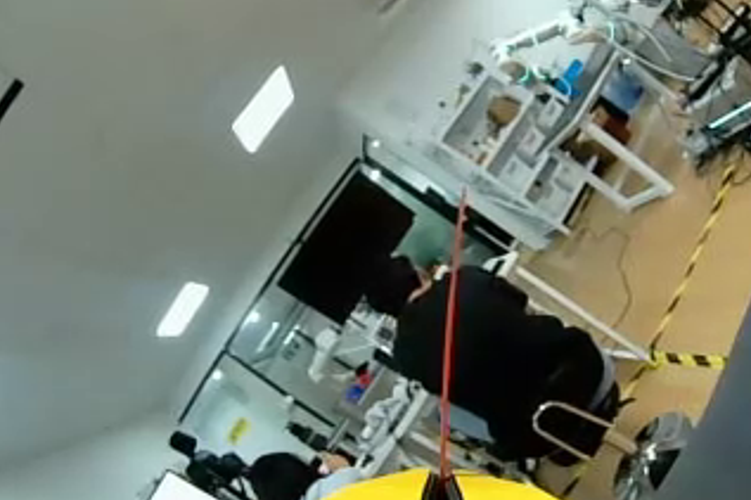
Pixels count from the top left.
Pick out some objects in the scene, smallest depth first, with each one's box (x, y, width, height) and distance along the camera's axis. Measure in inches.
1. black office chair: [448, 351, 173, 116]; 49.3 in
2. black computer monitor: [277, 175, 138, 150]; 84.6 in
3. white desk: [543, 43, 132, 170]; 106.6 in

